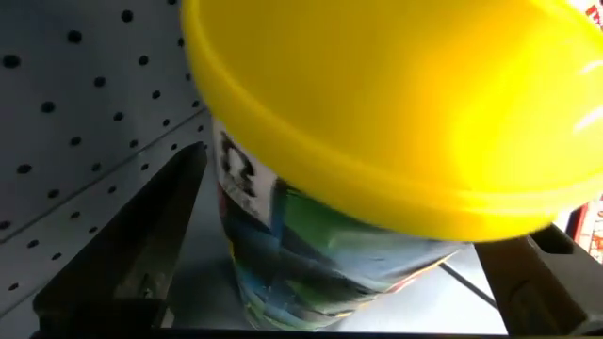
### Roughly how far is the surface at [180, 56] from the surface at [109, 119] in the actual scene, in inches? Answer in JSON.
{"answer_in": 2.1}

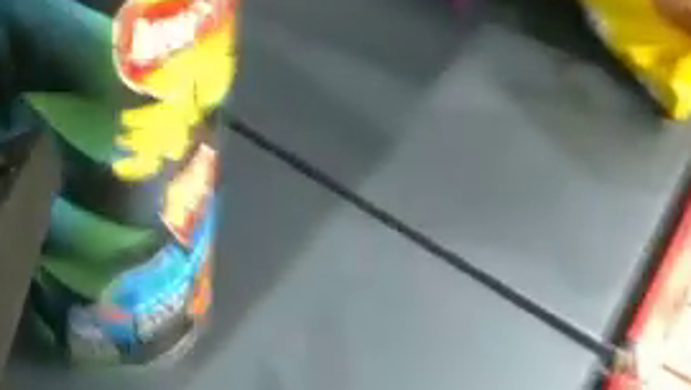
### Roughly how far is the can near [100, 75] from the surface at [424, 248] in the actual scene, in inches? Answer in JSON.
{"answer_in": 7.6}

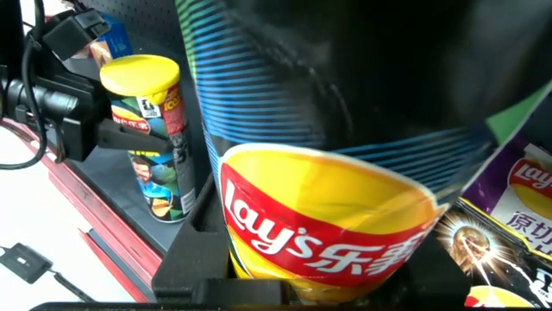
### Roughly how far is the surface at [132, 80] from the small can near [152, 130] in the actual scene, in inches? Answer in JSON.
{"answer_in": 2.0}

